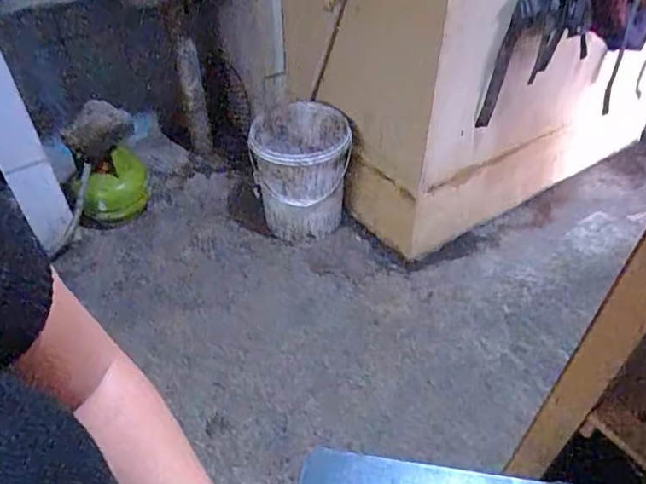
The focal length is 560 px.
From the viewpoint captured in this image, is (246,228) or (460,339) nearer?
(460,339)

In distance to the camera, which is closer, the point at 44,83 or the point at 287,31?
the point at 44,83

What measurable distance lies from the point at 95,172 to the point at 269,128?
546 millimetres

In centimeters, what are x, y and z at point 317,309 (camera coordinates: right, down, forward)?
(-1.6, 19.9, 164.1)

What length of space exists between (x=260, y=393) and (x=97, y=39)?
109.4cm

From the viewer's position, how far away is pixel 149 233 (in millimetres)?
1746

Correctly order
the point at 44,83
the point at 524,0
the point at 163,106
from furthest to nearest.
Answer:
the point at 163,106 → the point at 44,83 → the point at 524,0

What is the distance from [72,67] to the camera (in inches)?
58.38

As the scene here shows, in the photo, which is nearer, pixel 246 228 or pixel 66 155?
pixel 66 155

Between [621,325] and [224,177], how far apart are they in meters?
1.401

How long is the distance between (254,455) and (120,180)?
0.910 meters

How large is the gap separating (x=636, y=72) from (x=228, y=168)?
1.272m

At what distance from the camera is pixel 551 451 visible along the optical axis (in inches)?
28.13

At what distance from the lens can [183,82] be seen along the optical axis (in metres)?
1.875

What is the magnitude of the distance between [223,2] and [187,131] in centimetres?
44.6

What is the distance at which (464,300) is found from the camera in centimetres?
163.5

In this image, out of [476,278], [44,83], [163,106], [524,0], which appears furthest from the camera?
[163,106]

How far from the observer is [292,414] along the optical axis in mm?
1381

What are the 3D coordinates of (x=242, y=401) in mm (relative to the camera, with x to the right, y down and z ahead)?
(-205, 408, 1415)

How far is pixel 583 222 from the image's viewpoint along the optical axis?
6.146 feet

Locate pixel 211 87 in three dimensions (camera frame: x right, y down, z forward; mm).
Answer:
(-376, -520, 1859)

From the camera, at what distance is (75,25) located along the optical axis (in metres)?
1.421

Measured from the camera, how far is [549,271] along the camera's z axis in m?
1.729
